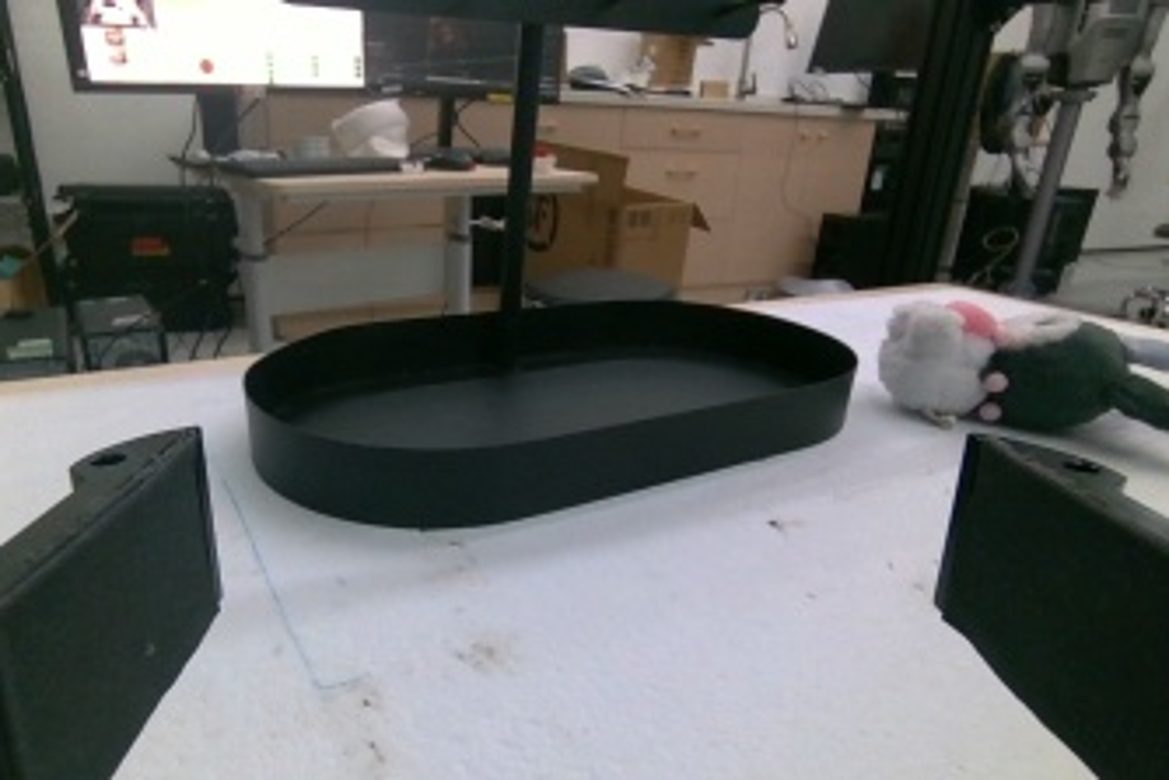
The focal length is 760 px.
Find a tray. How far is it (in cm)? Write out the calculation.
Pixel: (460, 421)
Endpoints: (254, 440), (850, 385)
Size in the image = sqrt((850 - 254)**2 + (440 - 385)**2) = 599 px
Physical size ~ 25.2 cm
Distance from the camera = focal length * physical size / size in the image = 760 * 25.2 / 599 = 32.0 cm
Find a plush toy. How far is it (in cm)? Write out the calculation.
Pixel: (1027, 372)
Endpoints: (1047, 429), (1055, 317)
Size in the image = sqrt((1055 - 1047)**2 + (429 - 317)**2) = 112 px
Physical size ~ 5.3 cm
Distance from the camera = focal length * physical size / size in the image = 760 * 5.3 / 112 = 36.0 cm
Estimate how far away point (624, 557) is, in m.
0.249
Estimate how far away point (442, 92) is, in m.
1.876
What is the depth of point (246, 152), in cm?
167.0
